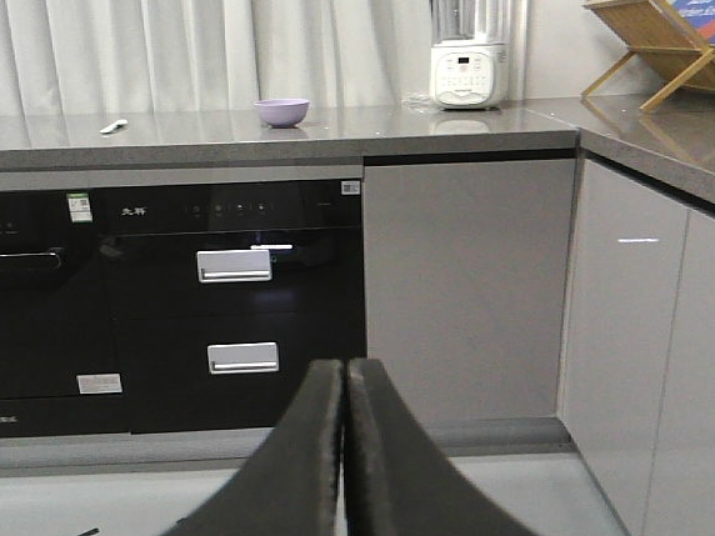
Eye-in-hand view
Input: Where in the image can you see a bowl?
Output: (283, 110)
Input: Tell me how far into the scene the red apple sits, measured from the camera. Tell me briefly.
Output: I can't answer that: there isn't a red apple in the photo.
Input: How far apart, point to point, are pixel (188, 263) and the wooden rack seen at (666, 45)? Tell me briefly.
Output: Just about 1.29 meters.
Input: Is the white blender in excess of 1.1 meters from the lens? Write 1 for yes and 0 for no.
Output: 1
